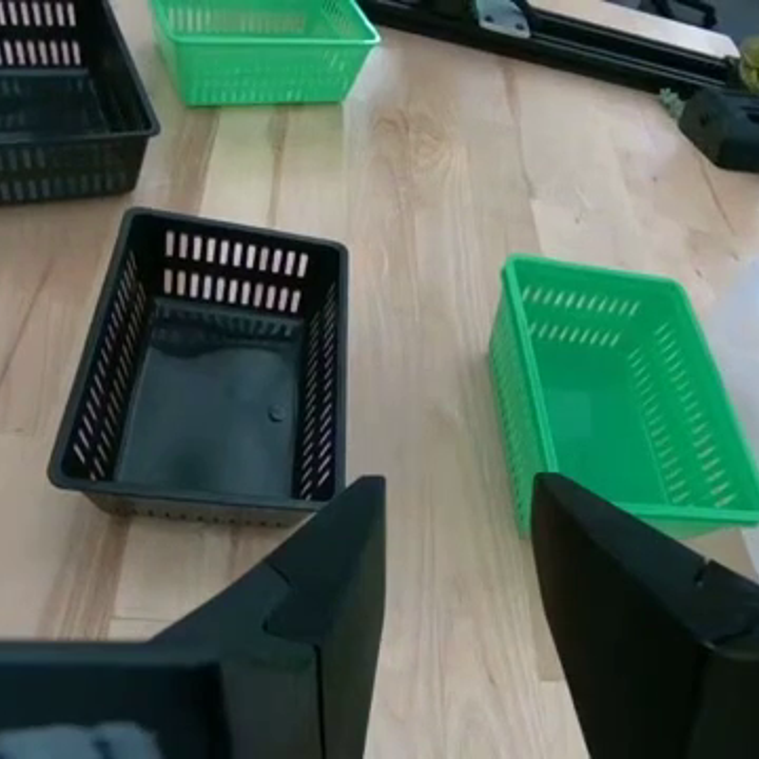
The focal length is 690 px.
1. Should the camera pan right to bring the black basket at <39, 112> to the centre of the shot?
no
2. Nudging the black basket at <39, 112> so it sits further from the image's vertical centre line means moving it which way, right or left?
left
